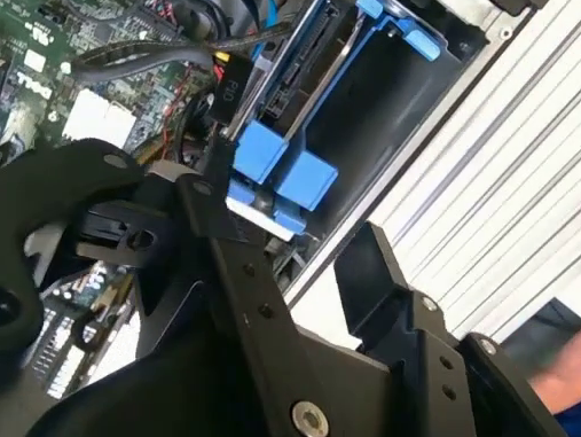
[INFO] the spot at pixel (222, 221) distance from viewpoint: 0.106 metres.
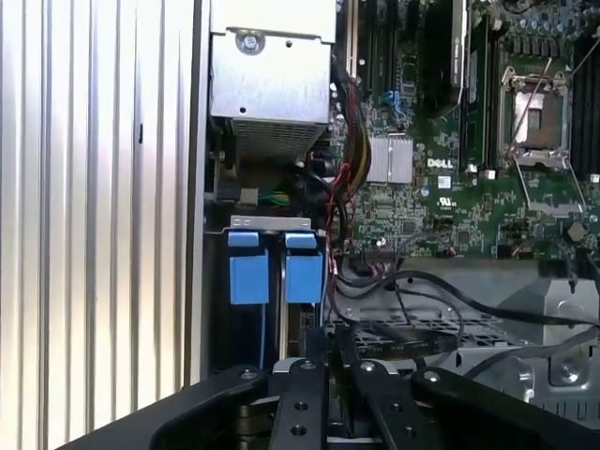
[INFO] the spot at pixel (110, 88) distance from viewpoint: 0.338 metres.
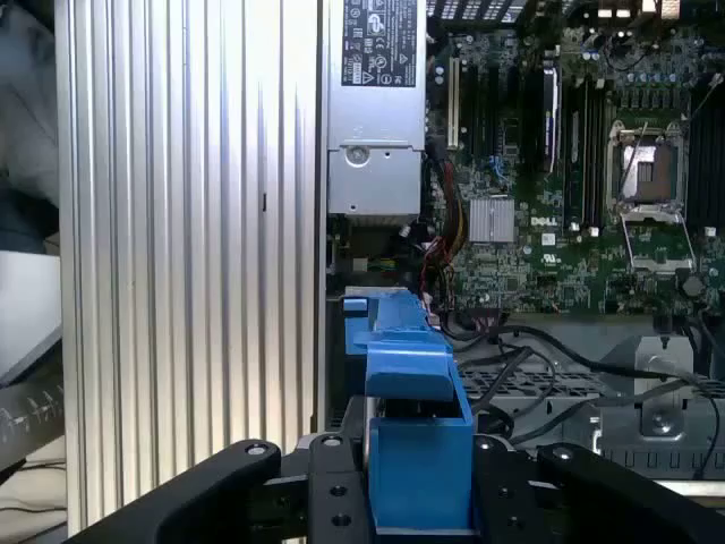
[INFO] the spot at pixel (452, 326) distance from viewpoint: 0.460 metres.
